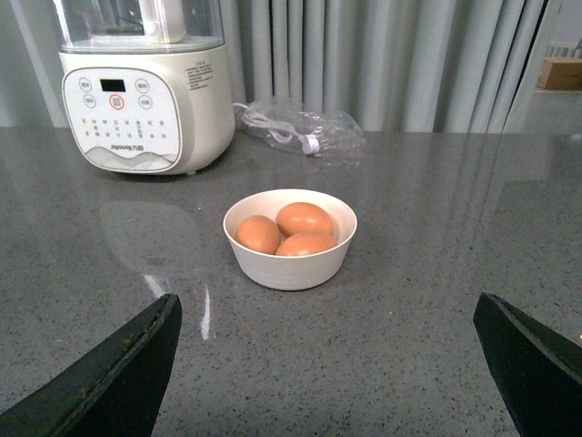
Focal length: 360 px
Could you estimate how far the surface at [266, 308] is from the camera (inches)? approx. 11.5 in
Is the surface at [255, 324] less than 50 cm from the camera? yes
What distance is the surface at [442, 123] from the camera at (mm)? approx. 727 mm
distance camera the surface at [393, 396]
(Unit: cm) approx. 22.5 cm
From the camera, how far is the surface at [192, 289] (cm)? approx. 31.2 cm
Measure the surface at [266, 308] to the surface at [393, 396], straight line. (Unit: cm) approx. 11.4 cm
